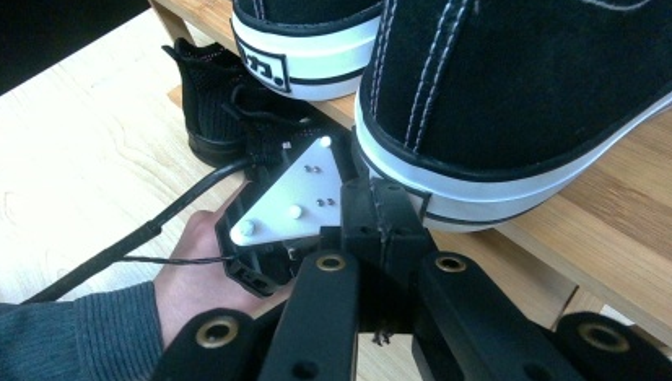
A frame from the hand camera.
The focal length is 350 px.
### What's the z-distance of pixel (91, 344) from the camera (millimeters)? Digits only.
216

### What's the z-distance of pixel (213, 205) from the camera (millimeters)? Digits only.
347

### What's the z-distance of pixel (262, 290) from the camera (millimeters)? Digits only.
224

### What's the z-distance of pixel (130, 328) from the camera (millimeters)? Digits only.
226

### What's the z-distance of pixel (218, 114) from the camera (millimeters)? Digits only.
300

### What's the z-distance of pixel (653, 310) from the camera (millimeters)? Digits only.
101

